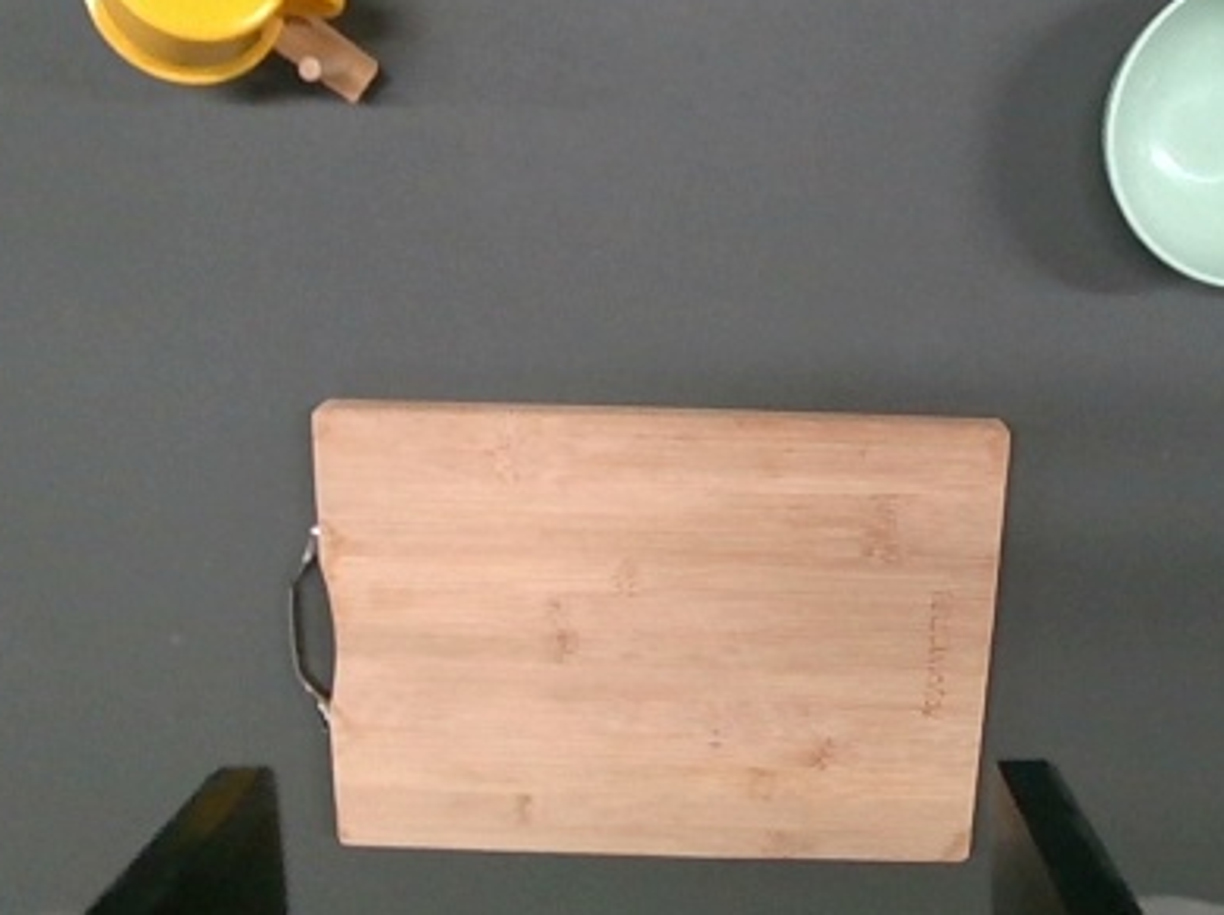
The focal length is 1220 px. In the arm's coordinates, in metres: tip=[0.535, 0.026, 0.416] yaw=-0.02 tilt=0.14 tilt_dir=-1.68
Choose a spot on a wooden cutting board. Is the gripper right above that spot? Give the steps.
Wooden cutting board: pixel (640, 633)
Where the gripper would land: (706, 310)
Offset right in the picture ≈ -0.036 m
Offset up in the picture ≈ -0.161 m
Picture right, in the arm's axes = (cos(yaw), sin(yaw)) = (cos(-0.02), sin(-0.02)) = (1.000, -0.020)
Picture up, in the arm's axes = (-sin(yaw), cos(yaw)) = (0.020, 1.000)
Move = offset right × picture right + offset up × picture up = -0.036 × (1.000, -0.020) + (-0.161) × (0.020, 1.000) = (-0.039, -0.160) m
New position = tip + move = (0.535, 0.026) + (-0.039, -0.160) = (0.496, -0.134) m
Distance to move = √((-0.039)² + (-0.160)²) = 0.165 m
Lined up (within 0.02 m)? 0.165 ≥ 0.02, so no
